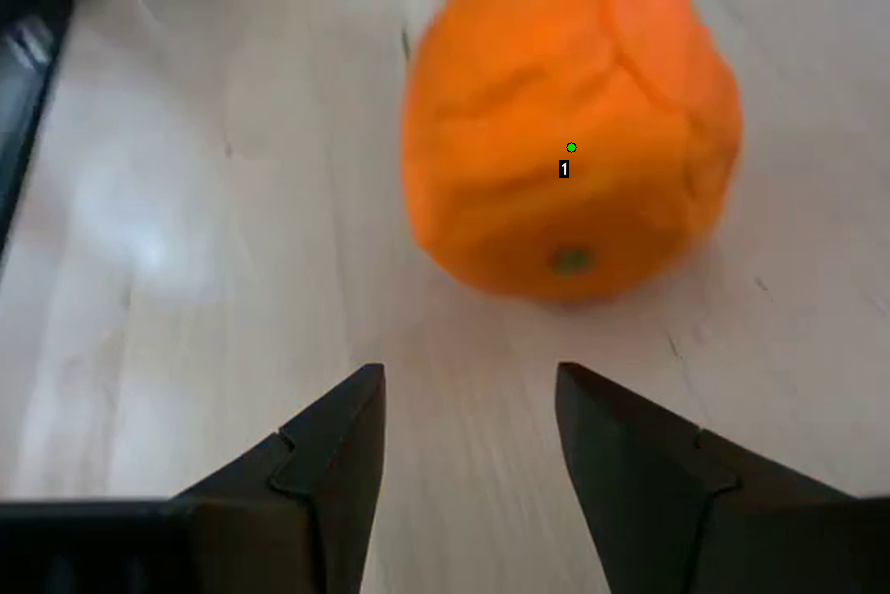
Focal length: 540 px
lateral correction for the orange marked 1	Right
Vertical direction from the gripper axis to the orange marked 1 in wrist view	Up
